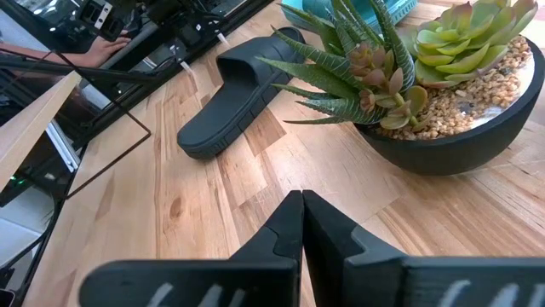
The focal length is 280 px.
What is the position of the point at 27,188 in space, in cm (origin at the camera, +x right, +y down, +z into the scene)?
(-63.3, 8.7, 68.9)

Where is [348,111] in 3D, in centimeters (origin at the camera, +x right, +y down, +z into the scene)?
(4.0, -2.4, 15.5)

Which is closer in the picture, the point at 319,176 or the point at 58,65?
the point at 319,176

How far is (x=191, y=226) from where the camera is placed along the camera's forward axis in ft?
0.937

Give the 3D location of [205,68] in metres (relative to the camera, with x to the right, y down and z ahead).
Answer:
(-0.151, -0.181, 0.579)

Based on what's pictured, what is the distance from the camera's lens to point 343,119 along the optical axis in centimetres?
16.4

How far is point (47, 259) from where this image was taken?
0.399 m

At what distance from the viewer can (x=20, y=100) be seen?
0.590 meters

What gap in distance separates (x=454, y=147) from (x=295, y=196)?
0.098 metres

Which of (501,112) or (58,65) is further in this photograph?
(58,65)

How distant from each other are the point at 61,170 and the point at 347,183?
69.3 centimetres

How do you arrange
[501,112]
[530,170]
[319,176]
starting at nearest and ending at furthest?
[501,112] < [530,170] < [319,176]

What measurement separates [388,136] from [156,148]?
0.392 m

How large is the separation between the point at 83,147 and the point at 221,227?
0.599 metres

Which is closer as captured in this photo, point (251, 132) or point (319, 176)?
point (319, 176)

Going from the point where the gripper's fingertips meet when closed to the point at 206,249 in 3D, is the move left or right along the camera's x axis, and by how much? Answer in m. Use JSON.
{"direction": "left", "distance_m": 0.076}

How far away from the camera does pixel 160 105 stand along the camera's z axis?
0.579 metres

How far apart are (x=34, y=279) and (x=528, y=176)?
0.560m

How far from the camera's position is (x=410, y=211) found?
0.183 metres

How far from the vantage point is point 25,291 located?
0.373m

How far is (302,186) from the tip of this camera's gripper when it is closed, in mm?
136

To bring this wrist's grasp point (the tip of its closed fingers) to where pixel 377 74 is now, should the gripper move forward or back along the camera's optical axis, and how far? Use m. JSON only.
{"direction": "forward", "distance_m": 0.030}

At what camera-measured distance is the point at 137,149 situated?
48.8cm

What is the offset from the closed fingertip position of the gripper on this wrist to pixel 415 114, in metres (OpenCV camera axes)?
(0.067, -0.041, 0.044)

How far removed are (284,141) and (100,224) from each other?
0.293 metres

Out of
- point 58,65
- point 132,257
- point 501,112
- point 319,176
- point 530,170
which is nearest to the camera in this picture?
point 501,112

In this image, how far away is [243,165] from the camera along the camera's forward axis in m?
0.305
